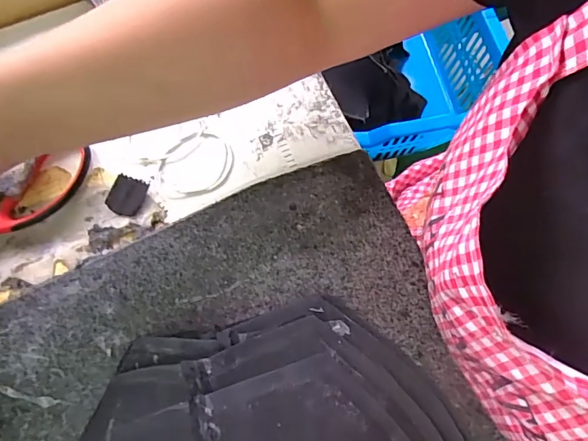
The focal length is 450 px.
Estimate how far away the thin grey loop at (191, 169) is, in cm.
36.6
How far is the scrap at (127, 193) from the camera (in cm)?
35.6
